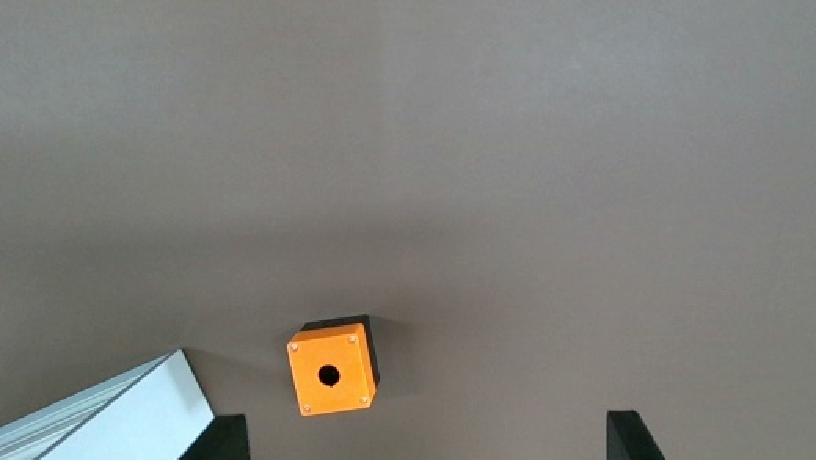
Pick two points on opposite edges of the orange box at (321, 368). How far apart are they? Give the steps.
Actual size ≈ 8.2 cm
Endpoints: (293, 373), (375, 359)
Size in pixels = √((375 - 293)² + (373 - 359)²) = 83 px
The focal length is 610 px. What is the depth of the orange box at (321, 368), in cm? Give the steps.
Distance = focal length · actual size / size in pixels = 610 · 8.2 / 83 = 60.3 cm
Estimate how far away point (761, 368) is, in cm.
65.7
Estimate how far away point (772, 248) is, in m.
0.639
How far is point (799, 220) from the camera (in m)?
0.634
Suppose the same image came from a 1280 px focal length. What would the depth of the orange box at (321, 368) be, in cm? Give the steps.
Distance = focal length · actual size / size in pixels = 1280 · 8.2 / 83 = 126.5 cm
